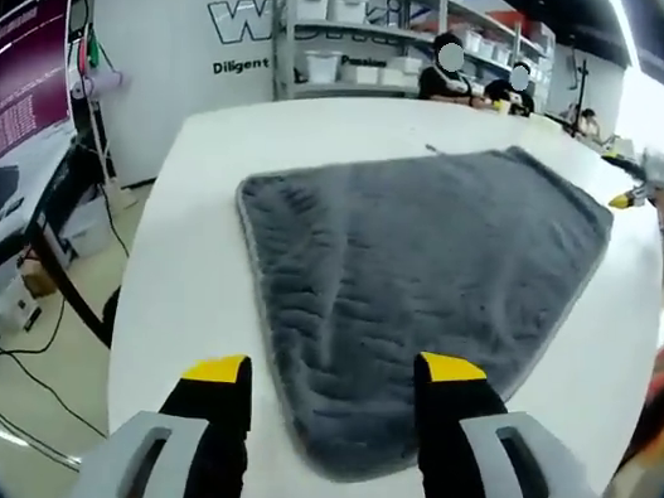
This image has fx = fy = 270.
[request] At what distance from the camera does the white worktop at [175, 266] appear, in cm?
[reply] 21.9 centimetres
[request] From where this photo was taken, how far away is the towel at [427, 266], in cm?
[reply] 21.7 centimetres
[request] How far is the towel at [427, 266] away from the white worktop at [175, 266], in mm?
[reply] 227 millimetres
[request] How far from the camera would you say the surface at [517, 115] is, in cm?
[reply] 127.9 centimetres
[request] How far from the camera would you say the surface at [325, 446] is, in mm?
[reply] 114 millimetres
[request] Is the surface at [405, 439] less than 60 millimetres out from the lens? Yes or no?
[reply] No
